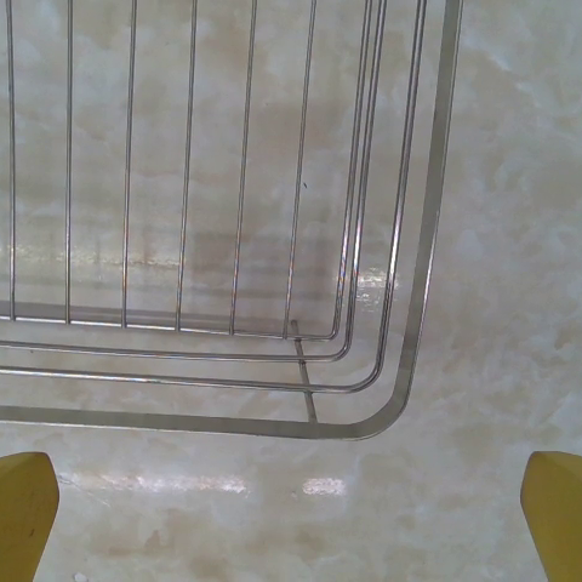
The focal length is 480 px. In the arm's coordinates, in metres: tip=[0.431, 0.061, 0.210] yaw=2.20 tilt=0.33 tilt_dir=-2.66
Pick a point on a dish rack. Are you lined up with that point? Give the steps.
Dish rack: at (81, 284)
Where the gripper would land: (270, 313)
Error right in the image ≈ -0.112 m
Error up in the image ≈ 0.018 m
Image right, in the arm's axes = (cos(yaw), sin(yaw)) = (cos(2.20), sin(2.20)) = (-0.589, 0.808)
Image up, in the arm's axes = (-sin(yaw), cos(yaw)) = (-0.808, -0.589)
Move = error right · image right + error up · image up = -0.112 · (-0.589, 0.808) + 0.018 · (-0.808, -0.589) = (0.051, -0.101) m
New position = tip + move = (0.431, 0.061) + (0.051, -0.101) = (0.482, -0.040) m
Length of the move = √(0.051² + (-0.101)²) = 0.113 m
Lined up (within 0.02 m)? 0.113 ≥ 0.02, so no
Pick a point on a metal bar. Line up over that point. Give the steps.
Metal bar: at (291, 272)
Where the gripper would land: (270, 313)
Error right in the image ≈ 0.012 m
Error up in the image ≈ 0.025 m
Image right, in the arm's axes = (cos(yaw), sin(yaw)) = (cos(2.20), sin(2.20)) = (-0.589, 0.808)
Image up, in the arm's axes = (-sin(yaw), cos(yaw)) = (-0.808, -0.589)
Move = error right · image right + error up · image up = 0.012 · (-0.589, 0.808) + 0.025 · (-0.808, -0.589) = (-0.027, -0.005) m
New position = tip + move = (0.431, 0.061) + (-0.027, -0.005) = (0.404, 0.056) m
Length of the move = √((-0.027)² + (-0.005)²) = 0.027 m
Already lined up (within 0.02 m)? 0.027 ≥ 0.02, so no
